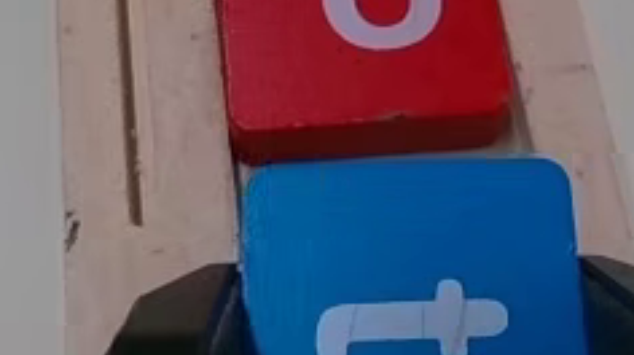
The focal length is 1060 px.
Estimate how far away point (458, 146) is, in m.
0.12
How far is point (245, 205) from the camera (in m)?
0.10
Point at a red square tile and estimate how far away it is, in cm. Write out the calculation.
Pixel: (358, 9)
Opposite edges: (220, 34), (499, 12)
Size in pixels = √((499 − 220)² + (34 − 12)²) = 280 px
Physical size ≈ 3.0 cm
Distance = focal length × physical size ÷ size in pixels = 1060 × 3.0 ÷ 280 = 11.4 cm
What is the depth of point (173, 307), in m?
0.09
